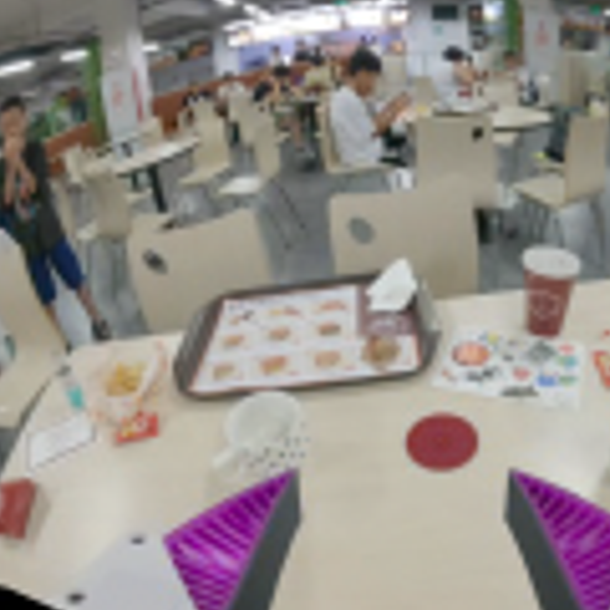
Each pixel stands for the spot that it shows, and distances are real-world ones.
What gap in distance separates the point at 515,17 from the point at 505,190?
5.057 meters

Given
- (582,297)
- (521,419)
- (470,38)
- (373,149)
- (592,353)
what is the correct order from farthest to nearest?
(470,38)
(373,149)
(582,297)
(592,353)
(521,419)

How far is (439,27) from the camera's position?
6.194 metres

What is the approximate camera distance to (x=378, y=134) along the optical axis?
99.87 inches

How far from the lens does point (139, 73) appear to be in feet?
18.726

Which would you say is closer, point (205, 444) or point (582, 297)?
point (205, 444)

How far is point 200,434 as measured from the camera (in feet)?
1.997

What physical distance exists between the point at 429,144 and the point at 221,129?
206.6 centimetres

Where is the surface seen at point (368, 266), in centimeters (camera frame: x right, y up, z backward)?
(14.2, 8.7, -100.3)

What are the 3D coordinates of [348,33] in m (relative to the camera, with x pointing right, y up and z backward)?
(0.498, 4.693, -6.631)

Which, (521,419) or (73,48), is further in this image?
(73,48)

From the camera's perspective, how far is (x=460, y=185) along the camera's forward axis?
96.8cm

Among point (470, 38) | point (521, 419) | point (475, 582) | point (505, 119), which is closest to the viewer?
point (475, 582)

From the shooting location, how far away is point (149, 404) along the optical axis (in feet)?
2.213

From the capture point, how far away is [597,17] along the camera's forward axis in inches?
196.72

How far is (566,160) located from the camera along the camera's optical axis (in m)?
1.636

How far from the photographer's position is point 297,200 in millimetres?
3548

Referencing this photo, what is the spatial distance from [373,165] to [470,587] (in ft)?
8.143

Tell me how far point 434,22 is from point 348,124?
18.245 feet

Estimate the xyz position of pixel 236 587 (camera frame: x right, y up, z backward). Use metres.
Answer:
(-0.019, -0.061, -0.082)

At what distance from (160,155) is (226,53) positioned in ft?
17.256

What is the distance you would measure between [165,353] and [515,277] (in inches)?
75.66

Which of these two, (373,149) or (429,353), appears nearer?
(429,353)
